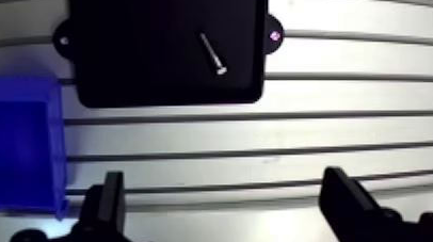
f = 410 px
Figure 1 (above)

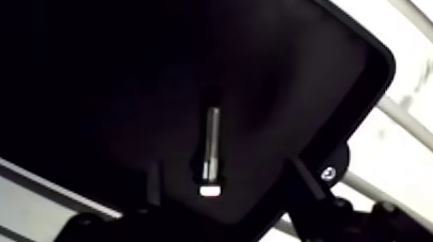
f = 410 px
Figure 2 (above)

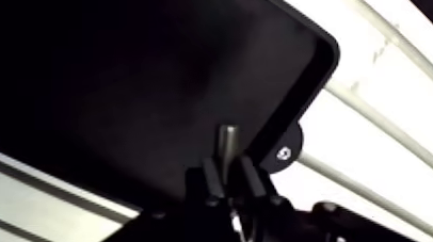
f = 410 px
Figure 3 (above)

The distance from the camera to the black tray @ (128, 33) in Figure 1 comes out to 40.7 centimeters.
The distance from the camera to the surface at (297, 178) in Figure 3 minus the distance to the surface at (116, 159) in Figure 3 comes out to 4.0 centimeters.
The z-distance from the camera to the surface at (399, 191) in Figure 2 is 25.3 centimeters.
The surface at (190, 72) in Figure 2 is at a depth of 19.3 centimeters.
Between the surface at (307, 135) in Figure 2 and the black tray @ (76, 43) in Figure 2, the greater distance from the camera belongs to the surface at (307, 135) in Figure 2.
